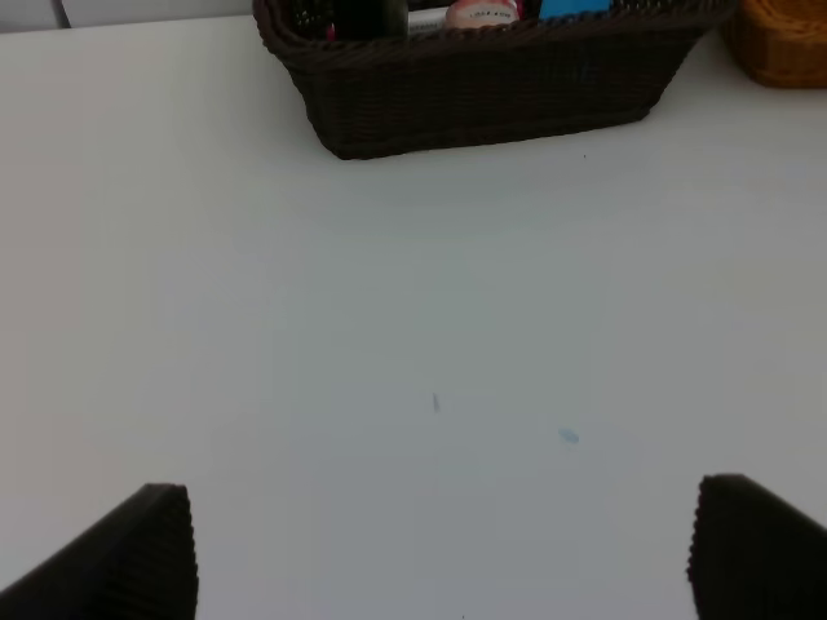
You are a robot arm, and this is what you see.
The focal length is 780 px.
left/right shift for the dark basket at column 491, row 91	right 0.043 m
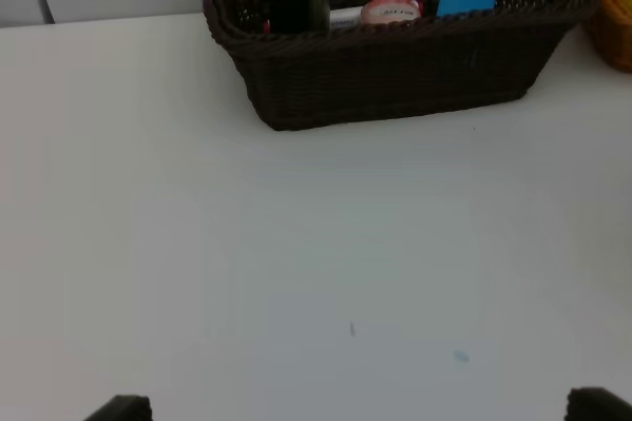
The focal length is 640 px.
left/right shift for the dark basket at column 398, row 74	right 0.043 m
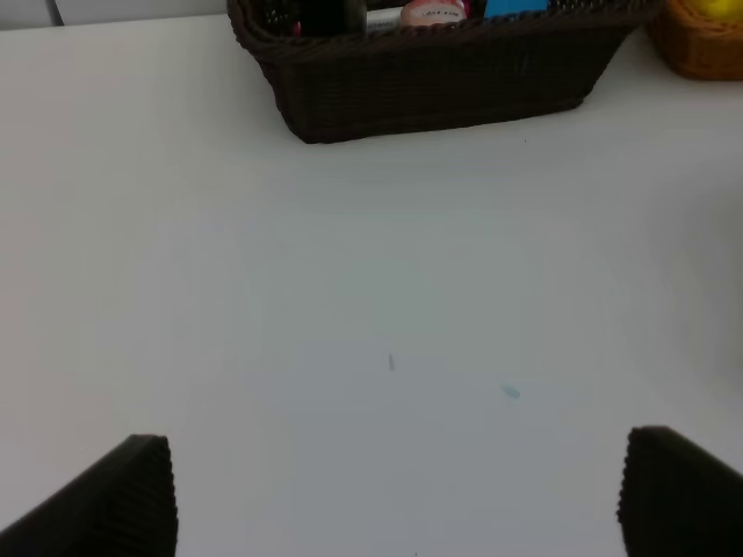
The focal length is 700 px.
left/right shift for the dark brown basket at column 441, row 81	right 0.043 m
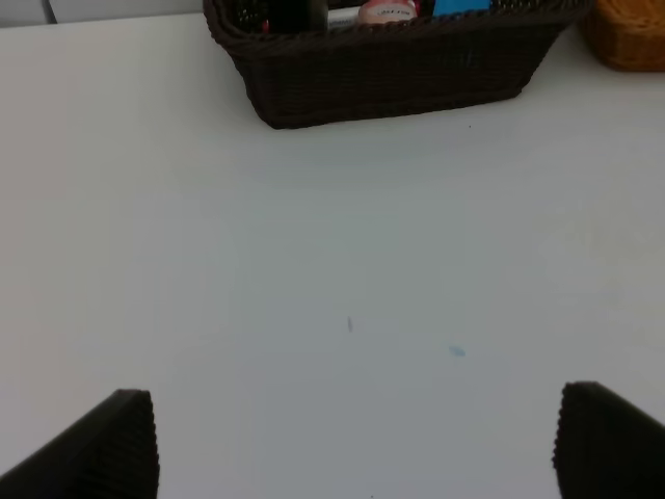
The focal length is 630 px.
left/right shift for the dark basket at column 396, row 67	right 0.043 m
